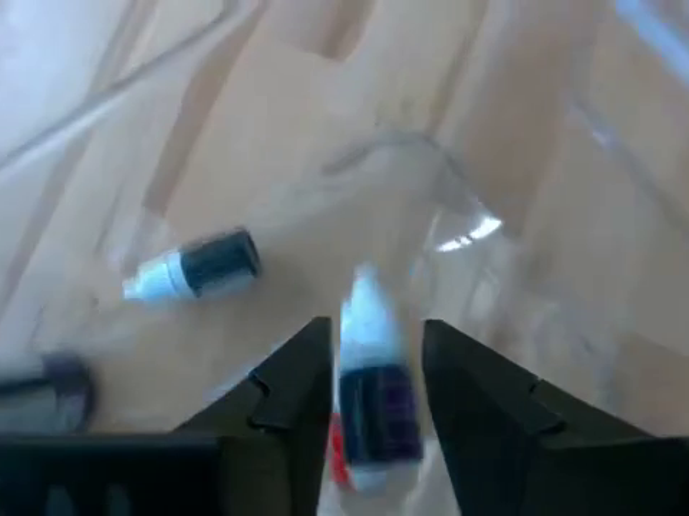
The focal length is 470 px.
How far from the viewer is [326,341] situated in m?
0.091

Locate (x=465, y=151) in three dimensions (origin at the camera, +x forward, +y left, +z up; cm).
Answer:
(17.7, -4.6, 4.1)

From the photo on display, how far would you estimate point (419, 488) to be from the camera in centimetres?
16.0

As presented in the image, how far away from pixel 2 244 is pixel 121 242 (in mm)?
49

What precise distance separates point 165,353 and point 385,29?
0.153m

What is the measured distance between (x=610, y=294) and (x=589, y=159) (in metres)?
0.051

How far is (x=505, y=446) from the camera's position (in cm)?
6.8

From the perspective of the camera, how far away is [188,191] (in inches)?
7.14

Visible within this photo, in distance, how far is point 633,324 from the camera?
163mm

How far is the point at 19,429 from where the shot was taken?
0.147 meters

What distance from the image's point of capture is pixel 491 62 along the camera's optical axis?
7.16 inches

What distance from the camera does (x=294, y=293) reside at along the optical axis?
0.567ft

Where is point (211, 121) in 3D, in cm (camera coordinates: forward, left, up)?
(18.5, 5.3, 5.5)

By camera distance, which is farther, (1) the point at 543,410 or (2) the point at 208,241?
(2) the point at 208,241

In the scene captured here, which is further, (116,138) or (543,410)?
(116,138)

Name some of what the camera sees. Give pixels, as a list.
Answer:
- food coloring bottle (373, 387)

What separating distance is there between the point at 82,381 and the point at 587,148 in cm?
20.7

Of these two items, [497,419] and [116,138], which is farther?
[116,138]
